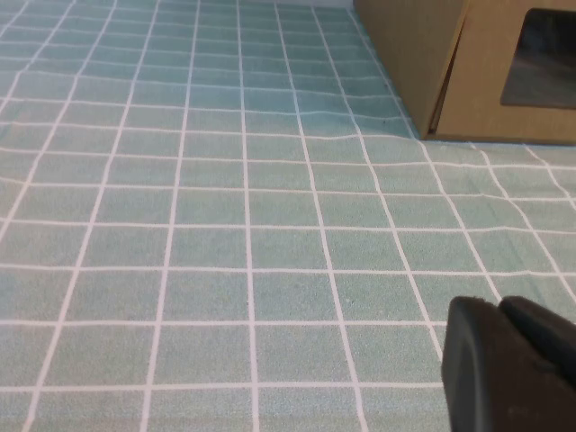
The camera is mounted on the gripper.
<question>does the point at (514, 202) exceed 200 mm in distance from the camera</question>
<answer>Yep</answer>
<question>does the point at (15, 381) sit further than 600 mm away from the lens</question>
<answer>Nope</answer>
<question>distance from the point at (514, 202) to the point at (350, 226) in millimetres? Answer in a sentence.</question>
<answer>The 3D distance between the point at (514, 202) and the point at (350, 226) comes to 127 mm.</answer>
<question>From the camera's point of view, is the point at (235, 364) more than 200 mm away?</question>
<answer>Yep</answer>
